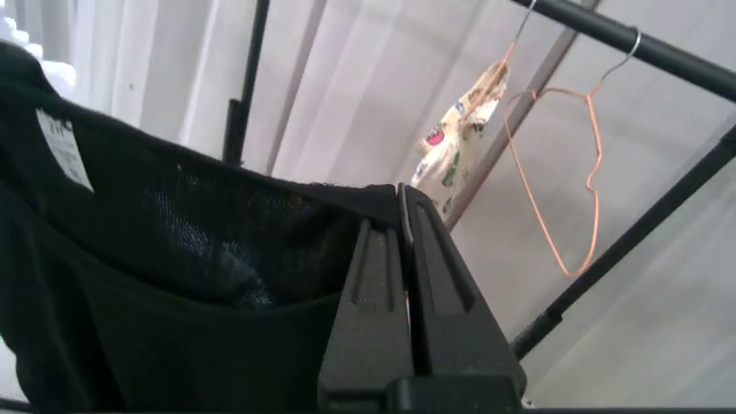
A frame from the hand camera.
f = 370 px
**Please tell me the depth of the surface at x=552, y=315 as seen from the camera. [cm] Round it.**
57 centimeters

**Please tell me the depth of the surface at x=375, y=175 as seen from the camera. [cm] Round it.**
96 centimeters

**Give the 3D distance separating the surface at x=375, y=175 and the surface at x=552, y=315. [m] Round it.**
0.54 meters

